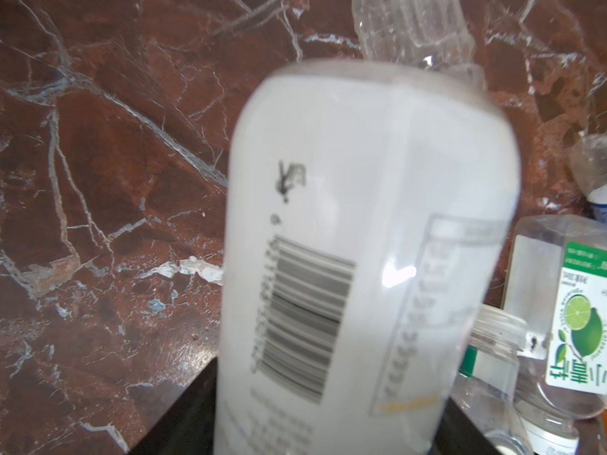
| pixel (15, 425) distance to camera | 6.6 inches |
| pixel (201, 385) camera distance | 3.1 inches |
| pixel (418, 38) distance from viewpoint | 5.5 inches |
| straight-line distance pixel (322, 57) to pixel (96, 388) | 10.5 inches |
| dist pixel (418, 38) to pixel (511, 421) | 8.6 inches |
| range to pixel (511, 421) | 6.0 inches |
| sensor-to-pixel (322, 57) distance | 7.5 inches |
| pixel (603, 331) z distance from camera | 6.8 inches |
